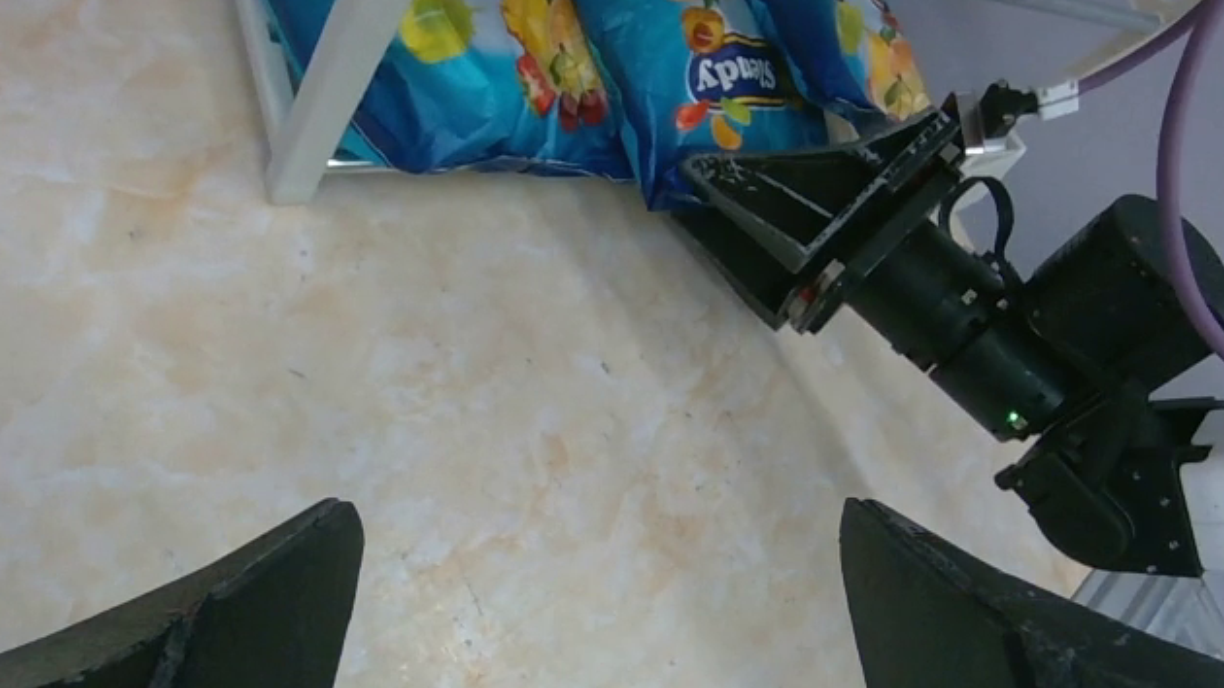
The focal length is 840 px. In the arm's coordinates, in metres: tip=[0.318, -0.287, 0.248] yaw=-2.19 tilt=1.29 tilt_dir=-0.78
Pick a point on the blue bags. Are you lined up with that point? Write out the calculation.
Blue bags: at (694, 63)
Spot straight below the gripper: (314, 642)
Error right in the image ≈ 0.125 m
Error up in the image ≈ 0.274 m
Image right, in the arm's axes = (cos(yaw), sin(yaw)) = (cos(-2.19), sin(-2.19)) = (-0.580, -0.814)
Image up, in the arm's axes = (-sin(yaw), cos(yaw)) = (0.814, -0.580)
Move = error right * image right + error up * image up = 0.125 * (-0.580, -0.814) + 0.274 * (0.814, -0.580) = (0.151, -0.261) m
Target = tip + move = (0.318, -0.287) + (0.151, -0.261) = (0.469, -0.548) m
Distance to move = sqrt(0.151^2 + (-0.261)^2) = 0.302 m
Lined up (within 0.02 m)? 0.302 >= 0.02, so no
